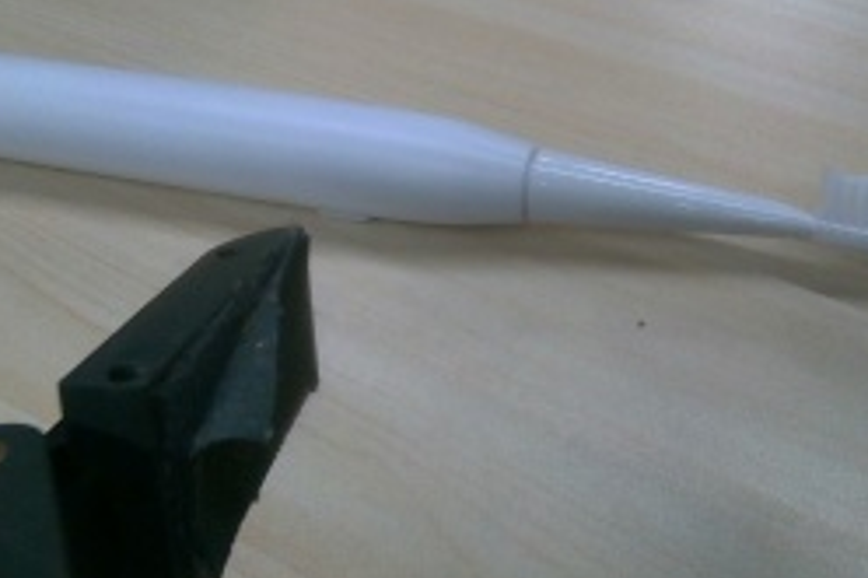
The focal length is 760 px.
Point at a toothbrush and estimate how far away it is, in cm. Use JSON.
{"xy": [316, 145], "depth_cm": 16.6}
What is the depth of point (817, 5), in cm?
21.0
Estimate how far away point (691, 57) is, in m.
0.20
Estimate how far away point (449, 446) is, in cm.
14.5
